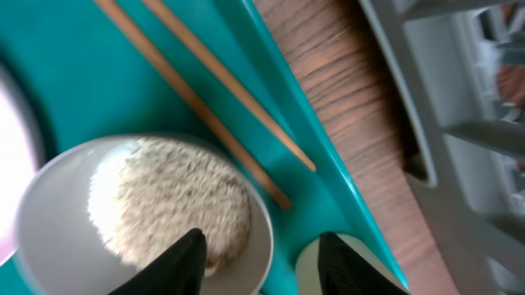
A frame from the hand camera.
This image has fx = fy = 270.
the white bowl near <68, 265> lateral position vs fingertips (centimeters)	left: 10
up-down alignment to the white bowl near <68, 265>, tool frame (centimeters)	down: 5
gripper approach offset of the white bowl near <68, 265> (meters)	0.03
